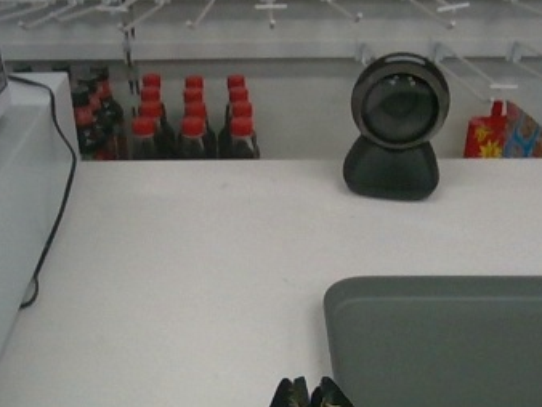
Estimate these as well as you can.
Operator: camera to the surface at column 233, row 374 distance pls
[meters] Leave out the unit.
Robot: 0.434
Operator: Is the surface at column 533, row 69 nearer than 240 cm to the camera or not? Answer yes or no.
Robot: Yes.
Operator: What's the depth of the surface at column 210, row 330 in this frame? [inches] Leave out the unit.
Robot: 18.6
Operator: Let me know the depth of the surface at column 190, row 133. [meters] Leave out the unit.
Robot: 0.903
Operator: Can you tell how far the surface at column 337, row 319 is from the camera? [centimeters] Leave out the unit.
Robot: 47.9
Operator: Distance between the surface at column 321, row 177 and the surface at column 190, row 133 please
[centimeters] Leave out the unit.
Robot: 26.7
